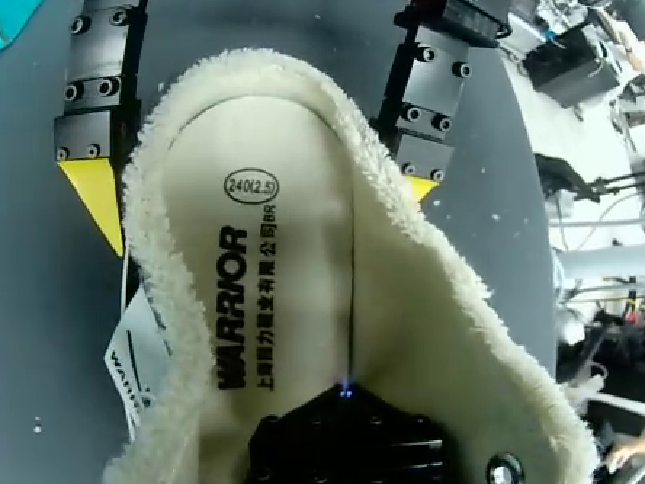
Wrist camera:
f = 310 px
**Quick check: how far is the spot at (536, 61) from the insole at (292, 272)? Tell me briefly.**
The spot at (536, 61) and the insole at (292, 272) are 220.5 centimeters apart.

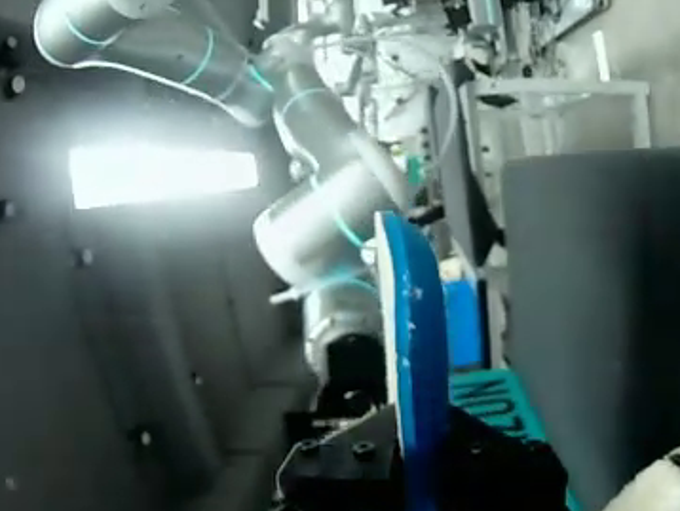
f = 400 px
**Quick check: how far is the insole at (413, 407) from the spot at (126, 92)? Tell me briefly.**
The insole at (413, 407) and the spot at (126, 92) are 315.3 centimeters apart.

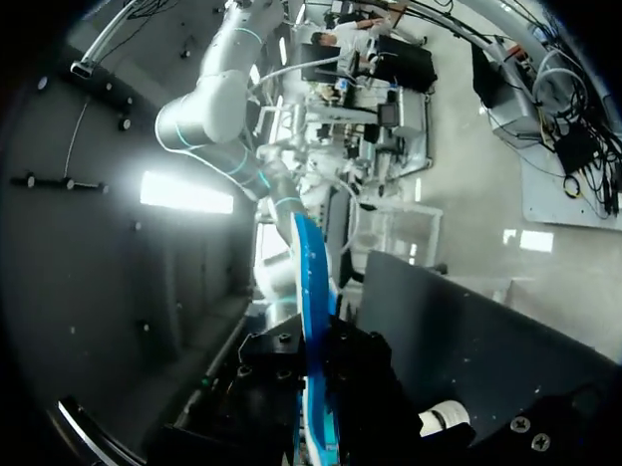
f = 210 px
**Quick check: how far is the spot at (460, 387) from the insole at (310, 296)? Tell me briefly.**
The spot at (460, 387) and the insole at (310, 296) are 27.6 centimeters apart.

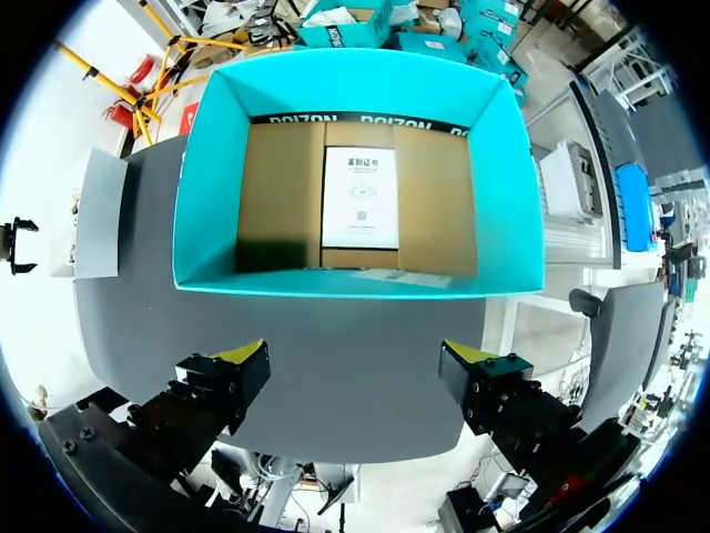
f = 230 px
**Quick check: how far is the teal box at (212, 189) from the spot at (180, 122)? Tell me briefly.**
The teal box at (212, 189) and the spot at (180, 122) are 144.2 centimeters apart.

